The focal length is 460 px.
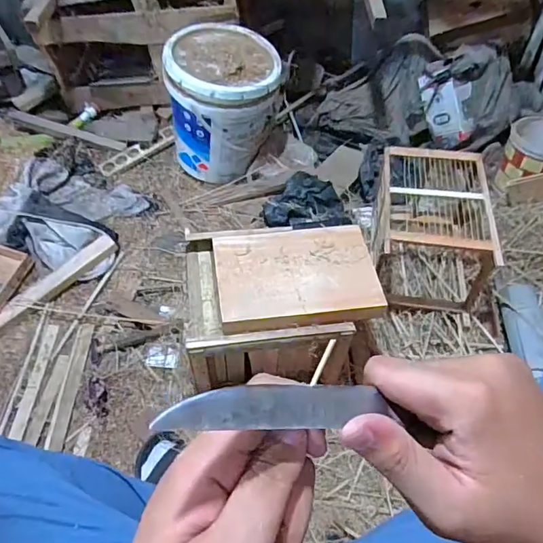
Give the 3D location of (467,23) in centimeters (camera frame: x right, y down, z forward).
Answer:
(70.4, -89.2, 166.7)

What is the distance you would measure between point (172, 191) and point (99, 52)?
0.574 metres

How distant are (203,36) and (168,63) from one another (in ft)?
0.510

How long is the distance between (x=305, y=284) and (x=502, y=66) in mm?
1123

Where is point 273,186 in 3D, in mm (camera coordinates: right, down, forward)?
(5, -244, 1339)

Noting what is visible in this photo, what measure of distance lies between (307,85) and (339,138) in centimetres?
39.4

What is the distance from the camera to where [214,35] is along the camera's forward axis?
1249 mm

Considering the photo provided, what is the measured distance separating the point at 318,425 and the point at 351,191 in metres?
1.187

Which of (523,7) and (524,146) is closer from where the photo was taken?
(524,146)

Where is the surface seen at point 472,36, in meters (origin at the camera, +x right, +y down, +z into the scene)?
(0.724, -0.849, 1.673)

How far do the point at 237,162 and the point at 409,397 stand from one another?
1214mm

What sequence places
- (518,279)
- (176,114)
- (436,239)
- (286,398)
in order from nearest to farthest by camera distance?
1. (286,398)
2. (436,239)
3. (518,279)
4. (176,114)

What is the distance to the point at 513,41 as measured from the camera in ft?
5.270

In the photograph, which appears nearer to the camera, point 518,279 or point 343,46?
point 518,279

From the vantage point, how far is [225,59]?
3.917 feet

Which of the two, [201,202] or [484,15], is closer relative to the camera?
[201,202]

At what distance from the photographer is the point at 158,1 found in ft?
4.225

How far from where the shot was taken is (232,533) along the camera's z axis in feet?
0.574

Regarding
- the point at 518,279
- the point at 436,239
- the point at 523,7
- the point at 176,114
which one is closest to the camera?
the point at 436,239

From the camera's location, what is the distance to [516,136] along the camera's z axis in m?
1.270

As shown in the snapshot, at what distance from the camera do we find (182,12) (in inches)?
51.43

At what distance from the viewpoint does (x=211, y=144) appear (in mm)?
1269

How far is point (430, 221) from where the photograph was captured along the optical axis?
4.001 feet
